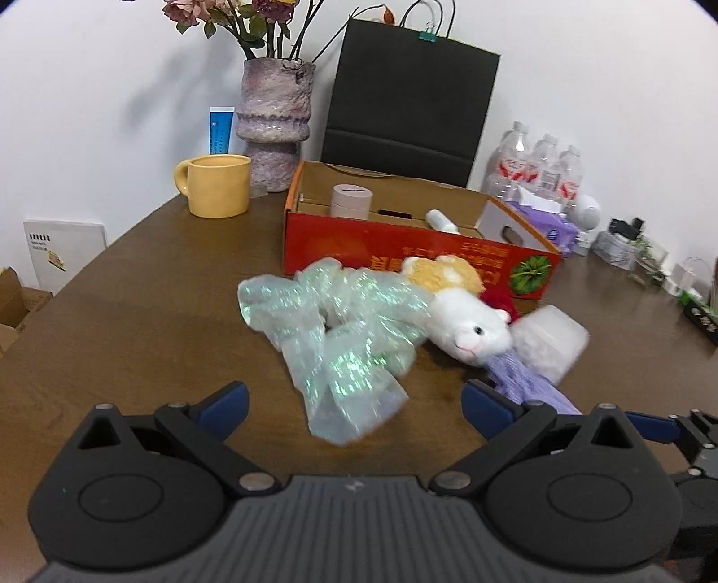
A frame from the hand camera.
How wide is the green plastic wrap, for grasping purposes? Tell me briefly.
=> Around 11.4 centimetres across.
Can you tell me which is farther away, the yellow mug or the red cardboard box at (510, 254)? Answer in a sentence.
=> The yellow mug is more distant.
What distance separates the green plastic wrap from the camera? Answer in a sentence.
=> The depth is 19.4 centimetres.
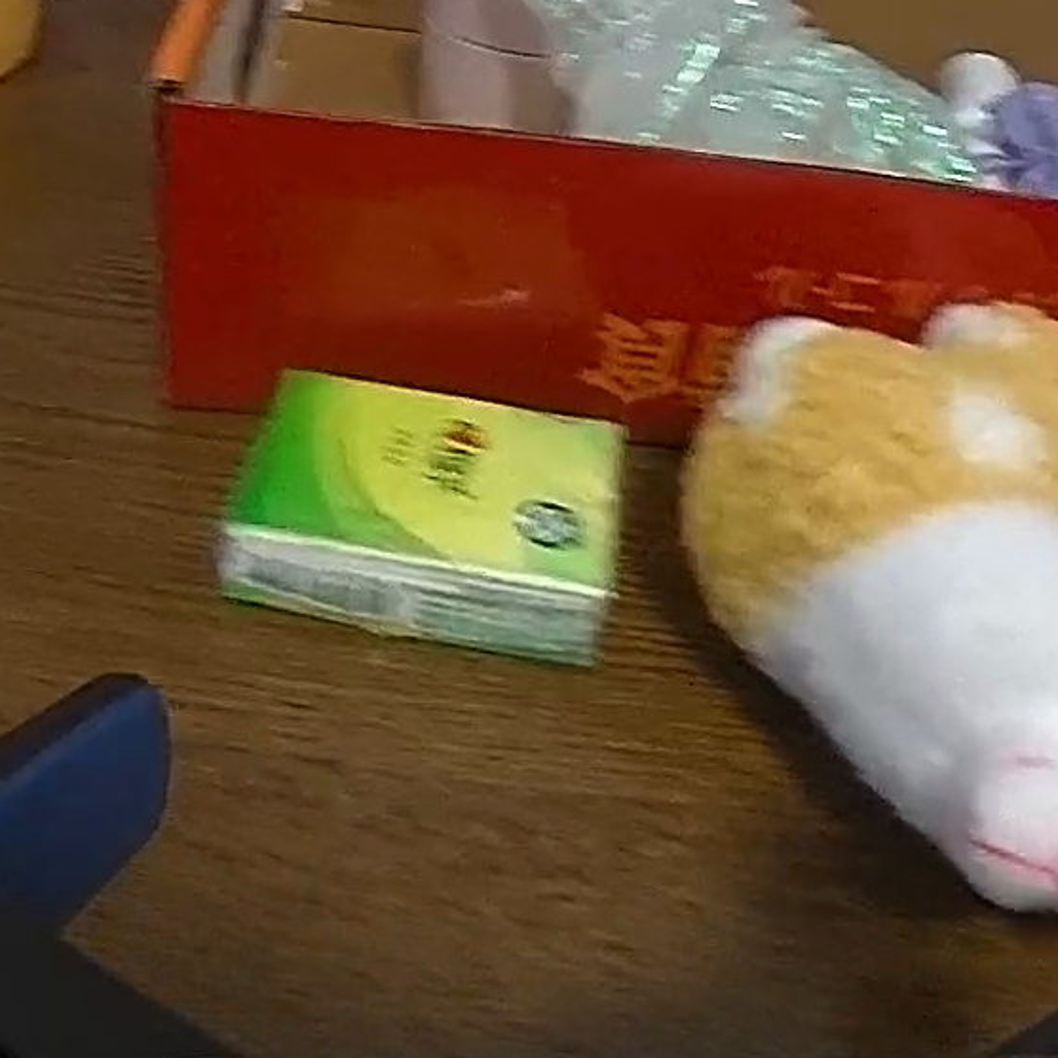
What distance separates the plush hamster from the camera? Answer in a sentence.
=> The depth is 21.6 centimetres.
